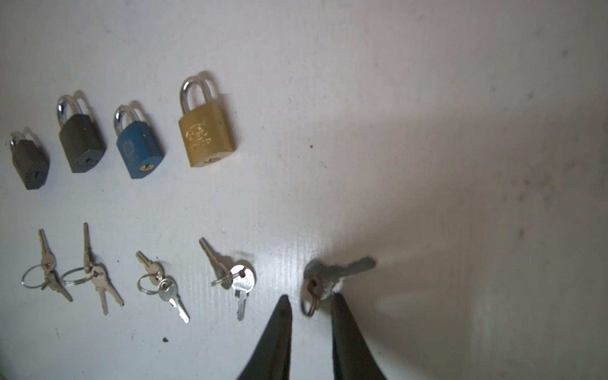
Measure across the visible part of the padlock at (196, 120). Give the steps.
Real size ≈ 2.4 cm
Edge pixels: (179, 126), (223, 112)
Apparent size = √((223 − 179)² + (126 − 112)²) = 46 px
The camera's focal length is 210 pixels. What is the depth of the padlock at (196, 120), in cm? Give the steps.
Distance = focal length × real size ÷ apparent size = 210 × 2.4 ÷ 46 = 11.0 cm
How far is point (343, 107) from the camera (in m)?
0.089
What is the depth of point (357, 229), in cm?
9.2
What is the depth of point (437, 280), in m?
0.082
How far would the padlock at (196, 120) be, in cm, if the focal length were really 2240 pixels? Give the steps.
Distance = focal length × real size ÷ apparent size = 2240 × 2.4 ÷ 46 = 116.9 cm
